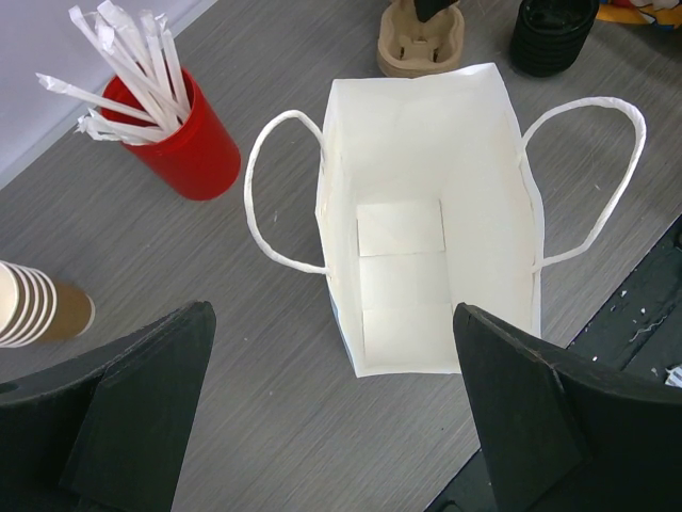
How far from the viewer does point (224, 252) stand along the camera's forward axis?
55.2 centimetres

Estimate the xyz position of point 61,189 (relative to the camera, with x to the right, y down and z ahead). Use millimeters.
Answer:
(-399, -98, 589)

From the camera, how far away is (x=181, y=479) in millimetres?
492

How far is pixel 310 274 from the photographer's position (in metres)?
0.536

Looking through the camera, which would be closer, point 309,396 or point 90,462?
point 90,462

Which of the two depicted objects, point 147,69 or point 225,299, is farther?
point 225,299

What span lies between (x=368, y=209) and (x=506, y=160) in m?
0.266

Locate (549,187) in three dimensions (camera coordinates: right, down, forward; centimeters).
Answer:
(27.0, -9.2, 54.1)

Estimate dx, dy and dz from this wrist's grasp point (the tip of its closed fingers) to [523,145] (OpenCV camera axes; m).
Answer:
(0.116, -0.088, 0.108)

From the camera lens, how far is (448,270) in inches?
20.64

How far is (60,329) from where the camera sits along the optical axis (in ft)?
1.597

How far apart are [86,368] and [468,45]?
65.1 cm

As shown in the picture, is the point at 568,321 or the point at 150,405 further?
the point at 568,321

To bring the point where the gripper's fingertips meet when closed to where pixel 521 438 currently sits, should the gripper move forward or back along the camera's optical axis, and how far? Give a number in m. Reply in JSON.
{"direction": "back", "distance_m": 0.054}

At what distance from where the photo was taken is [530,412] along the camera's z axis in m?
0.091

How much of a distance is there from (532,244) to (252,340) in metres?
0.364

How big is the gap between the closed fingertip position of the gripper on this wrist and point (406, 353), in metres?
0.379

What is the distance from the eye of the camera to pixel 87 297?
0.547m

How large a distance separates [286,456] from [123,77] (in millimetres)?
459

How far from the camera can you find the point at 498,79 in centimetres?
28.4

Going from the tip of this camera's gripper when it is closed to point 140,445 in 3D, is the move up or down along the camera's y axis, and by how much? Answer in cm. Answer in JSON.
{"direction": "down", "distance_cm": 2.4}

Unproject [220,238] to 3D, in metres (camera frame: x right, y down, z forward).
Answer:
(-0.162, -0.026, 0.557)

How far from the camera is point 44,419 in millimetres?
64

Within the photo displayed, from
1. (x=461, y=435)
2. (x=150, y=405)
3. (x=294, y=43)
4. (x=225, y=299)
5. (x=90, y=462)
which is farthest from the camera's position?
(x=294, y=43)

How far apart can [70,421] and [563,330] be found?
1.752 ft

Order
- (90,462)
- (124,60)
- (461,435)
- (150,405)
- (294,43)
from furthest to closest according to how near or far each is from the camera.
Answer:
(294,43) > (461,435) > (124,60) > (150,405) > (90,462)

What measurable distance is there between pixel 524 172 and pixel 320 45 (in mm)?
455
